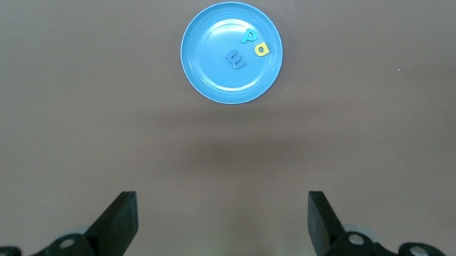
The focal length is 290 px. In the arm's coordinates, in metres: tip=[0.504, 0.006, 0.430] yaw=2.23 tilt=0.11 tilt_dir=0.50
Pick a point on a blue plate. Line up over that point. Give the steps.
Blue plate: at (232, 47)
Going straight down, the gripper lands at: (240, 76)
Gap right in the picture ~ -0.015 m
Gap up in the picture ~ 0.059 m
Picture right, in the arm's axes = (cos(yaw), sin(yaw)) = (cos(2.23), sin(2.23)) = (-0.612, 0.790)
Picture up, in the arm's axes = (-sin(yaw), cos(yaw)) = (-0.790, -0.612)
Move = gap right * picture right + gap up * picture up = -0.015 * (-0.612, 0.790) + 0.059 * (-0.790, -0.612) = (-0.037, -0.048) m
Target = tip + move = (0.504, 0.006) + (-0.037, -0.048) = (0.467, -0.042) m
Length of the move = sqrt((-0.037)**2 + (-0.048)**2) = 0.061 m
Already lined up (within 0.02 m)? 0.061 >= 0.02, so no
